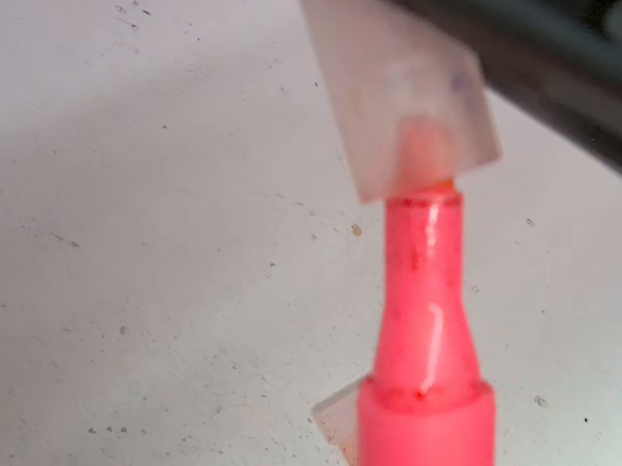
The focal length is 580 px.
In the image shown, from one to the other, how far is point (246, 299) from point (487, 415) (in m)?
0.241

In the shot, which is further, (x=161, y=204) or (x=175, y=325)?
(x=161, y=204)

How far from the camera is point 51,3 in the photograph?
389mm

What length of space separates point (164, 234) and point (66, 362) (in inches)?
2.93

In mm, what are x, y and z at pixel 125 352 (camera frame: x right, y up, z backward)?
(-77, -49, -265)

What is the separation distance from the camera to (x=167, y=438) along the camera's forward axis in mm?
246

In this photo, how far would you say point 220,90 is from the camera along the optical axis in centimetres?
37.8

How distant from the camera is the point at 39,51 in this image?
0.363m

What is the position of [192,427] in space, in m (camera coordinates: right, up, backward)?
(-0.047, -0.077, -0.250)

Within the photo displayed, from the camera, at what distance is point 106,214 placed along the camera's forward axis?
12.04 inches

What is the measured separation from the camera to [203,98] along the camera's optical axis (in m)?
0.370

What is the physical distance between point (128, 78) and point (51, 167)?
0.076m

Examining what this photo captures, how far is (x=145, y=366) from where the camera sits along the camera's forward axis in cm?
26.3

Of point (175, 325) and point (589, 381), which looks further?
point (589, 381)

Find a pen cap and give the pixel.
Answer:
[405,95]

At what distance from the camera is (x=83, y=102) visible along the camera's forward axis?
346 millimetres

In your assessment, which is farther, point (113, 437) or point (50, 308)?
point (50, 308)

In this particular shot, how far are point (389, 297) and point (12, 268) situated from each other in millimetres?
258
